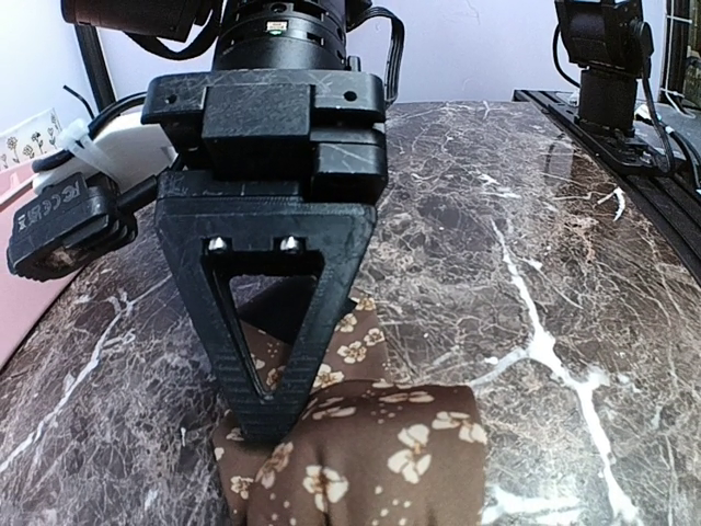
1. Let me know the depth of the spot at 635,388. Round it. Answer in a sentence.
The spot at 635,388 lies at roughly 11cm from the camera.
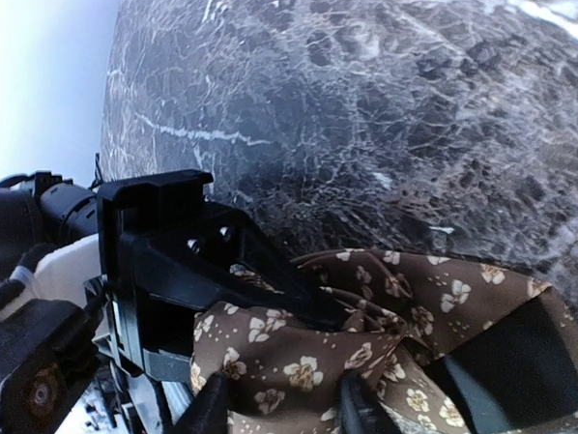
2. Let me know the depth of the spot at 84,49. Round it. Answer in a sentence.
The spot at 84,49 lies at roughly 51cm from the camera.
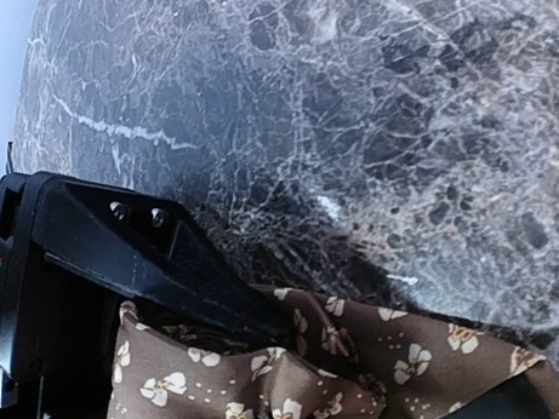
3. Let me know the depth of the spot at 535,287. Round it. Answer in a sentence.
The spot at 535,287 lies at roughly 7cm from the camera.
